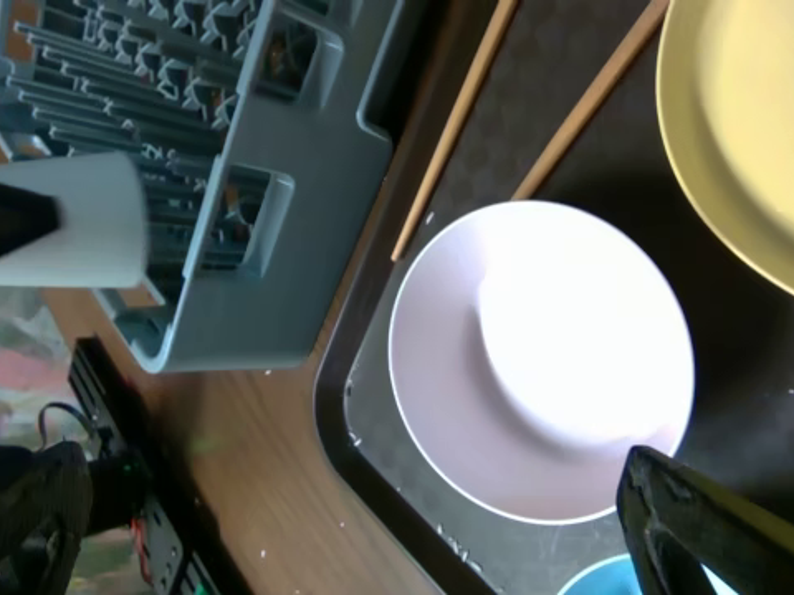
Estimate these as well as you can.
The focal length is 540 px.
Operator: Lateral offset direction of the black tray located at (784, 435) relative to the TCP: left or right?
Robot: right
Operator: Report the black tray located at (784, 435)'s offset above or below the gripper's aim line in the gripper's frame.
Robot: down by 4.7 centimeters
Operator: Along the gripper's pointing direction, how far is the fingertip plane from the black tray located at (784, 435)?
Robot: 7.3 centimeters
